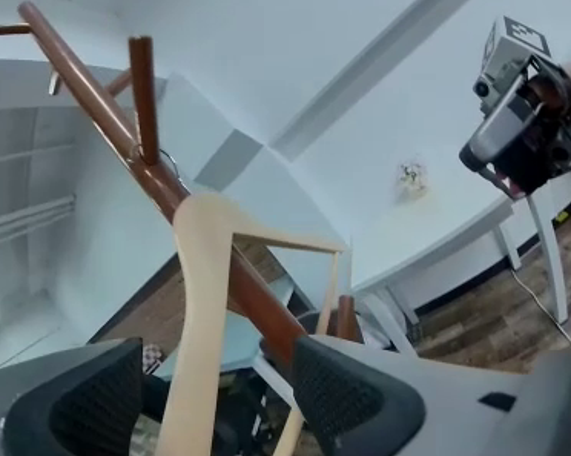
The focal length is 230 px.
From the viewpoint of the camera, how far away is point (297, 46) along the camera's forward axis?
101.7cm

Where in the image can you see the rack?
(115, 102)

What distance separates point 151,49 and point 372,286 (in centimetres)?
95.8

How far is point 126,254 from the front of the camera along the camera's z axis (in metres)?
1.923

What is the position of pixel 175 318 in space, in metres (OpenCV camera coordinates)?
(-1.138, 1.001, 2.206)

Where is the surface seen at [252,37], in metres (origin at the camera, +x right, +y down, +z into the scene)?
(-0.116, -1.012, 1.028)

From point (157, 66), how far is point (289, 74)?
734mm

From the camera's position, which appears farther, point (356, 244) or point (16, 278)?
point (16, 278)

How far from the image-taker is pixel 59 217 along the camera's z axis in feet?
6.048

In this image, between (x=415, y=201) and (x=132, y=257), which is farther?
(x=132, y=257)

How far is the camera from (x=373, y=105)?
115.1cm

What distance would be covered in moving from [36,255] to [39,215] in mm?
1557

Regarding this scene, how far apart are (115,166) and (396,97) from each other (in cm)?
207.3

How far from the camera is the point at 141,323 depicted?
2450 mm

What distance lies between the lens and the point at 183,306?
6.907 feet

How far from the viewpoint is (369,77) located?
1.099m

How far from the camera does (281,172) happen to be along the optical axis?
4.069 ft

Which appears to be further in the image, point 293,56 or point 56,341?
point 56,341
